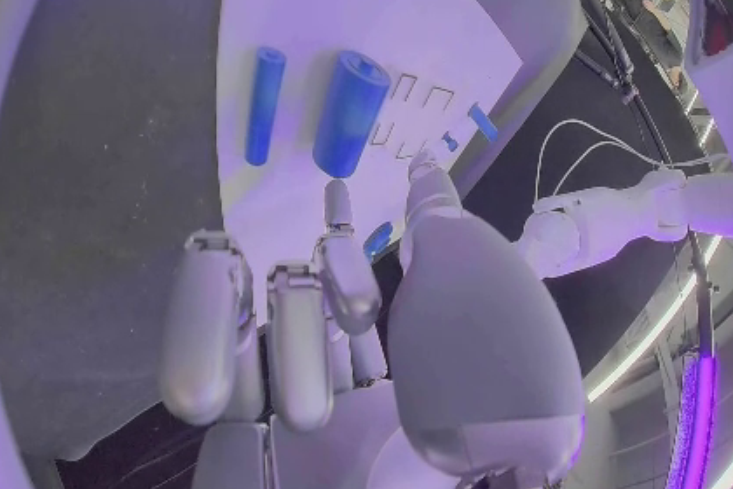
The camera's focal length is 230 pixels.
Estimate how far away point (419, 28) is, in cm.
13.8
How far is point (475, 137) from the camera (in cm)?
39.7
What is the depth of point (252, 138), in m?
0.101
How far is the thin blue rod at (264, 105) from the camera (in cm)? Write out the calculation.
Physical span ≈ 4.9 cm
Edge pixels: (256, 165), (272, 49)
Apparent span = √((272 − 256)² + (165 − 49)²) = 117 px
Depth = focal length × physical span ÷ apparent span = 230 × 4.9 ÷ 117 = 9.6 cm
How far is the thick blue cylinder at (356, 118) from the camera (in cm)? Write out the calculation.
Physical span ≈ 3.1 cm
Edge pixels: (323, 108), (375, 124)
Apparent span = √((375 − 323)² + (124 − 108)²) = 54 px
Depth = focal length × physical span ÷ apparent span = 230 × 3.1 ÷ 54 = 13.2 cm
